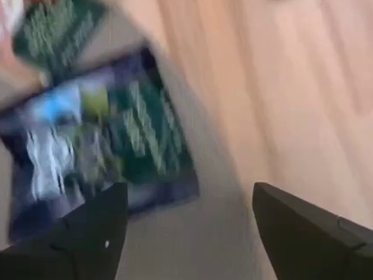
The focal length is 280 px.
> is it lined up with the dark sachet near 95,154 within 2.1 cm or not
nope
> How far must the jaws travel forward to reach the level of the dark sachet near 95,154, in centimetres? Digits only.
1.4
